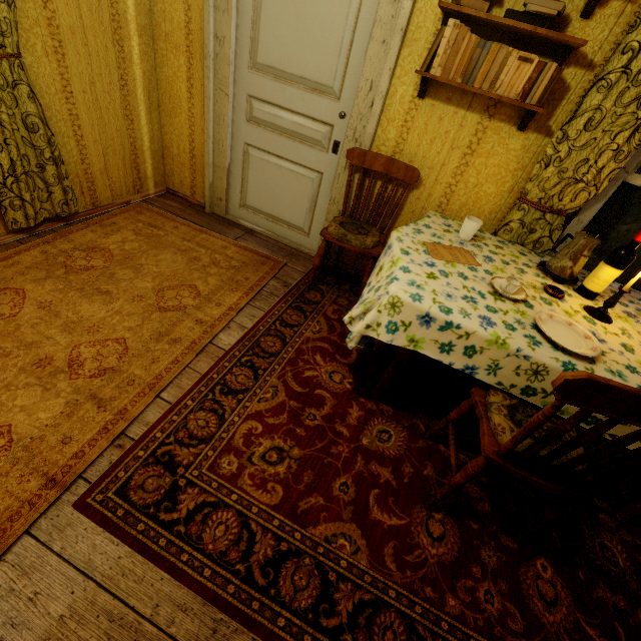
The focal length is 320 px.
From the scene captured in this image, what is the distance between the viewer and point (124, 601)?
3.80 ft

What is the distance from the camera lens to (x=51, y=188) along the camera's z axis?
240cm

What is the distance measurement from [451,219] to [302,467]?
1978 millimetres

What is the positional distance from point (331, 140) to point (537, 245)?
1767 mm

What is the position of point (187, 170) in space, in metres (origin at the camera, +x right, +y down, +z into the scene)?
(-1.36, -1.54, 3.29)

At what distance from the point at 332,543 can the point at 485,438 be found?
32.3 inches

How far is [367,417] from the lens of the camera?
1.97 metres

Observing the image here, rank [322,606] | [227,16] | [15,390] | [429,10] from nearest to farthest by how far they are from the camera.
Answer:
[322,606], [15,390], [429,10], [227,16]

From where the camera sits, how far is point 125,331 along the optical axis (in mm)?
2021

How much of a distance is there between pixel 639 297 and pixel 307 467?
7.78 ft

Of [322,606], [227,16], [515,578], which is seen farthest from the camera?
[227,16]

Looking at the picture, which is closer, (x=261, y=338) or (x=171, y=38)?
(x=261, y=338)

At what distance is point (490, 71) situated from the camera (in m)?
1.82

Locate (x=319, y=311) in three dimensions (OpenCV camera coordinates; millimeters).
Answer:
(-4, -69, 2611)

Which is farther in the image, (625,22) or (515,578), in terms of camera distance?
(625,22)

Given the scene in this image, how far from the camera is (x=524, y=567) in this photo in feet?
5.06

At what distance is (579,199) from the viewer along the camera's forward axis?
80.3 inches

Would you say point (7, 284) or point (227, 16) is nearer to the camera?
point (7, 284)

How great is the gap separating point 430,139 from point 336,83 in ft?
2.72

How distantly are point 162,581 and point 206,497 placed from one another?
1.03ft

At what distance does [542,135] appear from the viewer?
2.06 meters

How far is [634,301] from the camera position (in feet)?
6.63

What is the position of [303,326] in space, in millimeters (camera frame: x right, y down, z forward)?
(-126, 42, 2443)
